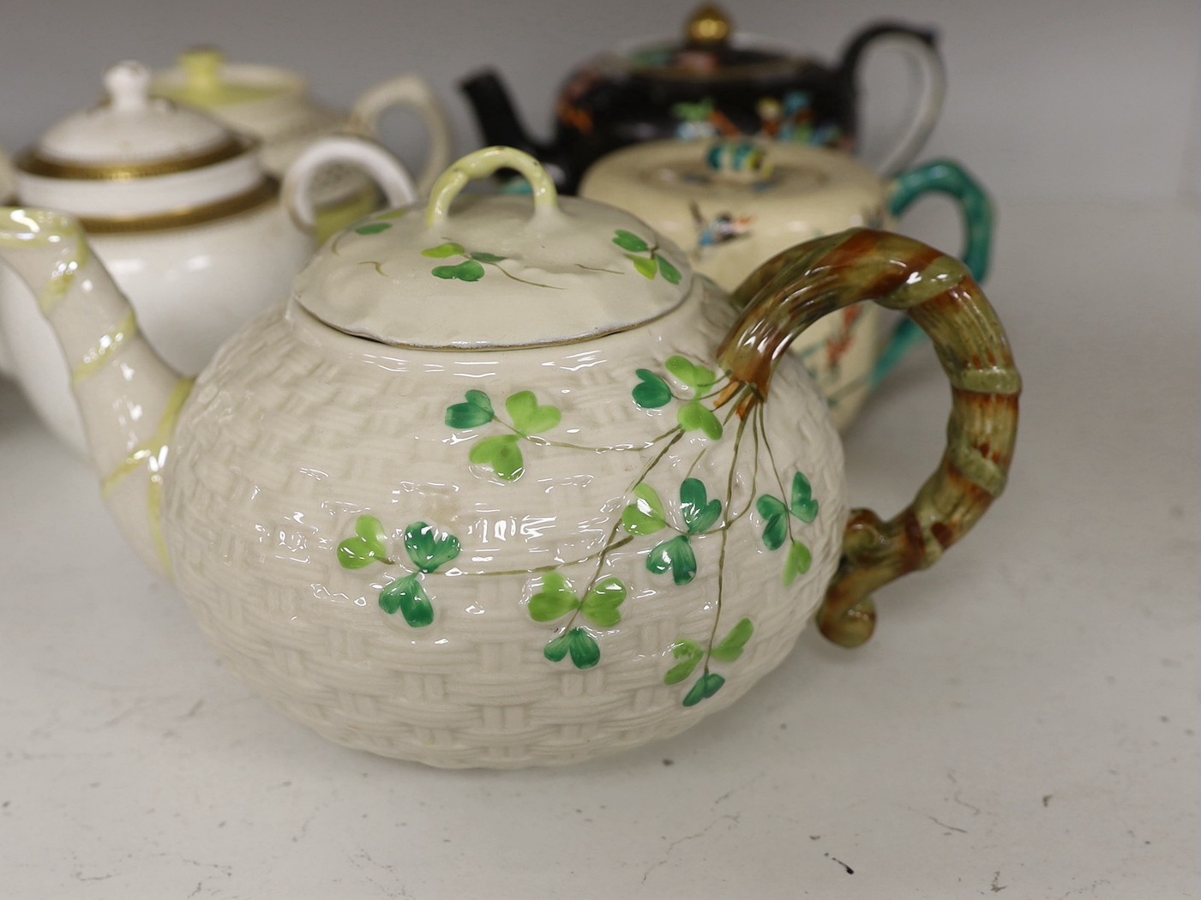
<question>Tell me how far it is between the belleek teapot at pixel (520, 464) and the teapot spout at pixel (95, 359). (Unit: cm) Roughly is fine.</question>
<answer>11</answer>
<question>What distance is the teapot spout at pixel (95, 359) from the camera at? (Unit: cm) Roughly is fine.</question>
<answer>44</answer>
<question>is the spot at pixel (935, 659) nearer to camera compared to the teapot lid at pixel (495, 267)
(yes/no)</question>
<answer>no</answer>
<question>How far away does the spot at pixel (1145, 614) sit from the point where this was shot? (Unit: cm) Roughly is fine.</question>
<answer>48</answer>
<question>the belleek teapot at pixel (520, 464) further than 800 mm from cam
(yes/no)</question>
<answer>no</answer>
